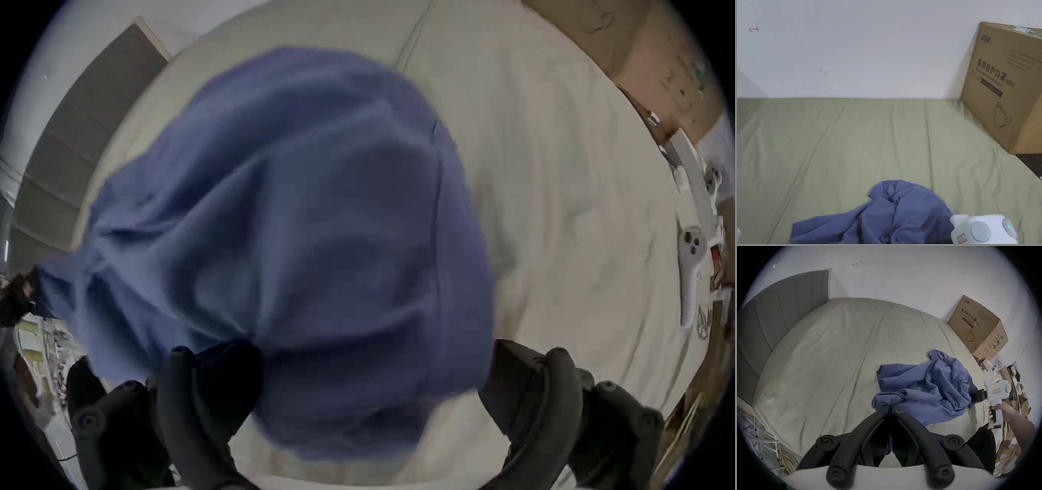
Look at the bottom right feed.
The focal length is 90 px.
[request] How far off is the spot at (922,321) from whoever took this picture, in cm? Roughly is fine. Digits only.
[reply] 65
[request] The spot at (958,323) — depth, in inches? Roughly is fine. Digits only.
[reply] 32
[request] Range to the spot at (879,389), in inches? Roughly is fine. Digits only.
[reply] 10
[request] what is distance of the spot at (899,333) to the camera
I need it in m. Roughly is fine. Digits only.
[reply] 0.43
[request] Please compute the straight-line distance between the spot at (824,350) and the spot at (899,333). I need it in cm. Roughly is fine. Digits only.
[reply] 35
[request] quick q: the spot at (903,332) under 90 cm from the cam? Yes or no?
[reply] Yes.
